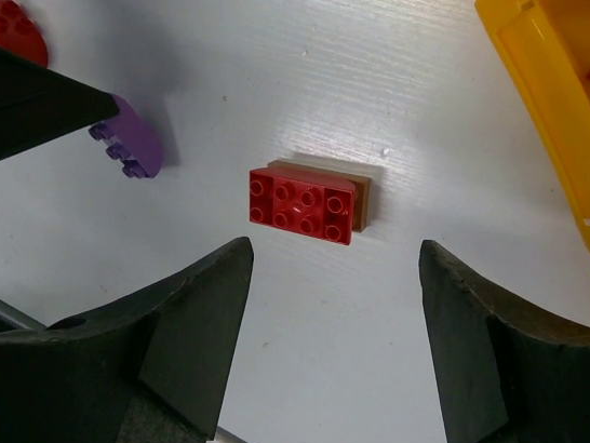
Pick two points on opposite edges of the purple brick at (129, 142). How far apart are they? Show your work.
Physical size ~ 4.4 cm
Edge pixels: (108, 120), (157, 172)
Apparent size = sqrt((157 - 108)**2 + (172 - 120)**2) = 71 px
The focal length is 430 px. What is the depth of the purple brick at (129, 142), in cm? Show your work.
Distance = focal length * physical size / apparent size = 430 * 4.4 / 71 = 26.6 cm
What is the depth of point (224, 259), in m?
0.121
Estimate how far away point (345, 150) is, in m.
0.245
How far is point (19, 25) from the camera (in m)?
0.297
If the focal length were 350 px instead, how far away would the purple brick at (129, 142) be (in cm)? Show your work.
Distance = focal length * physical size / apparent size = 350 * 4.4 / 71 = 21.7 cm
